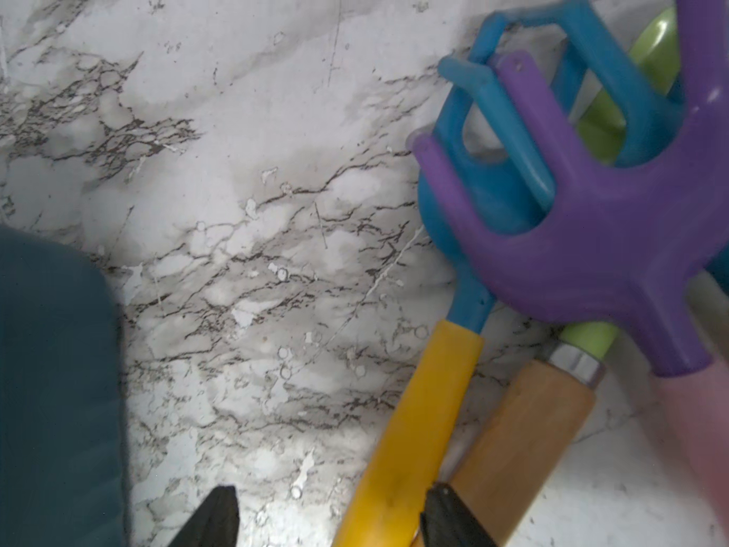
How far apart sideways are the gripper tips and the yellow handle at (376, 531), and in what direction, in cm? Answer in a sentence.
Lining my fingers up with the yellow handle at (376, 531) takes a sideways move of 1.6 centimeters to the right.
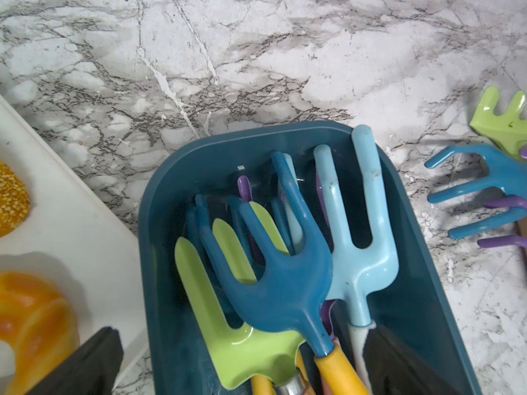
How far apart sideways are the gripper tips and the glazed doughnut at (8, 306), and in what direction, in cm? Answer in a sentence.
Lining my fingers up with the glazed doughnut at (8, 306) takes a sideways move of 13.5 centimeters to the left.
